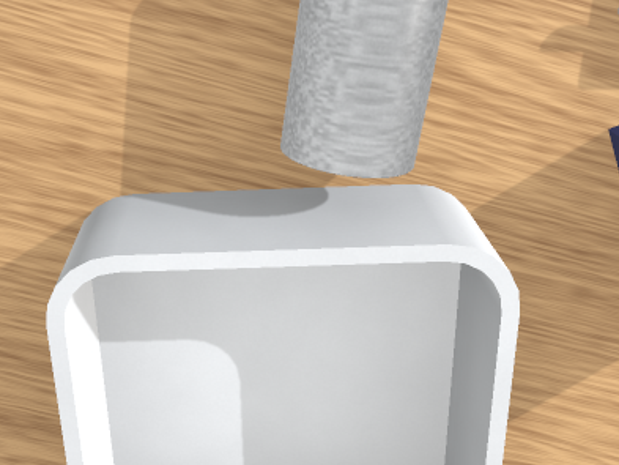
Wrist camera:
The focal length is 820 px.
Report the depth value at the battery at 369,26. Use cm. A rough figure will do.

18 cm

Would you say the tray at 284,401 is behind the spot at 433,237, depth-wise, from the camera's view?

Yes

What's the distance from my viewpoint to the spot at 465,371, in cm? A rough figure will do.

23 cm

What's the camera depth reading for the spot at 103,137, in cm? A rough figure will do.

21 cm

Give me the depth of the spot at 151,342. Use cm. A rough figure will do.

24 cm

